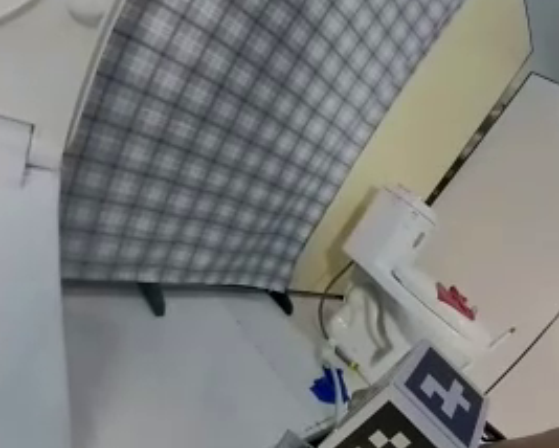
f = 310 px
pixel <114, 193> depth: 681 mm
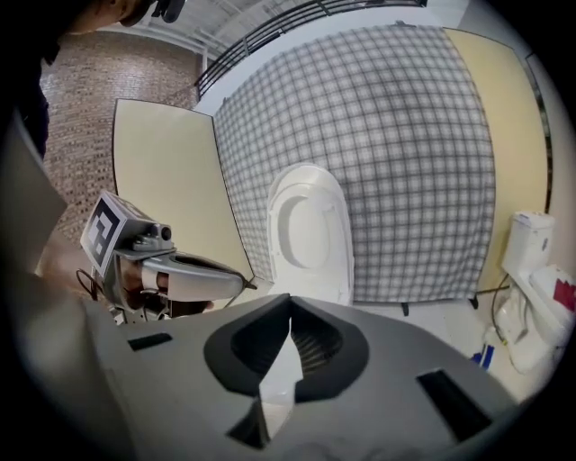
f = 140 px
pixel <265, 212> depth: 994 mm
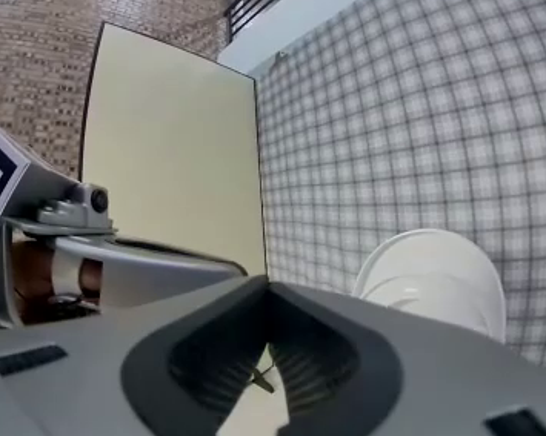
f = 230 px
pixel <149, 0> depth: 1821 mm
